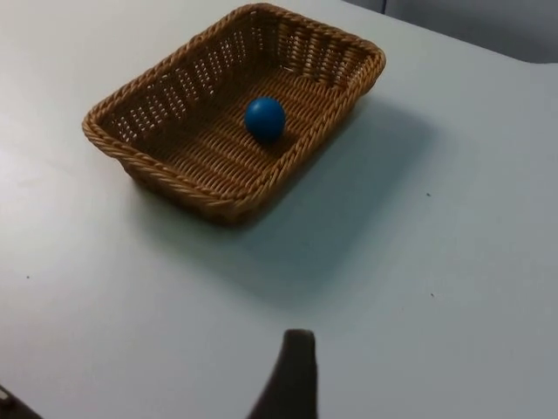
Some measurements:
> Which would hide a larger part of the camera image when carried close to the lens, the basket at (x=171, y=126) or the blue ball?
the basket
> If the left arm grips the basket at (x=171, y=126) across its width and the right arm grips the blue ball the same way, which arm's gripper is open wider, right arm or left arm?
left arm
